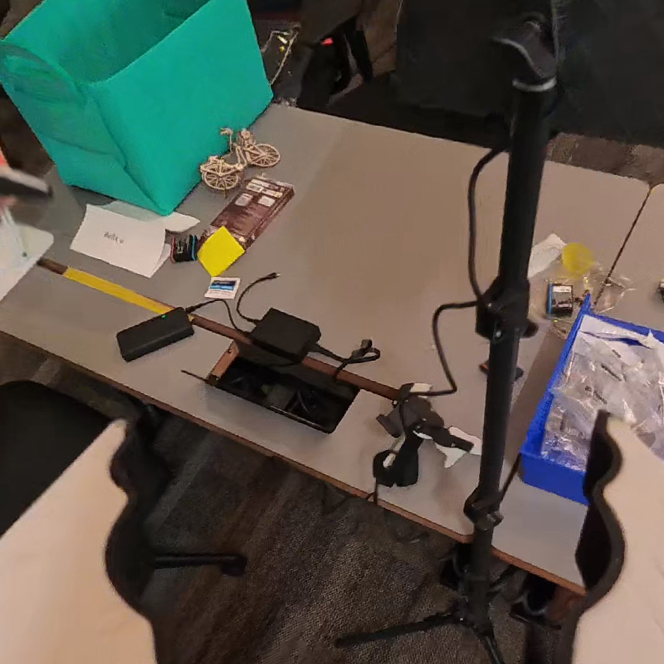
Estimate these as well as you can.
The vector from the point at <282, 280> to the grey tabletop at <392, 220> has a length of 23.7 cm.
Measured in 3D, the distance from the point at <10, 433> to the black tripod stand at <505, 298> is 118.5 cm.
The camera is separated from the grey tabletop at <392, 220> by 120.1 cm.
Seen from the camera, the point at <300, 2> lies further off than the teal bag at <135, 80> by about 82.4 cm.
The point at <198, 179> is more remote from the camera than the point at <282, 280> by 20.9 cm.
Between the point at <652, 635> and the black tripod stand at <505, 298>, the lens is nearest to the point at <652, 635>.
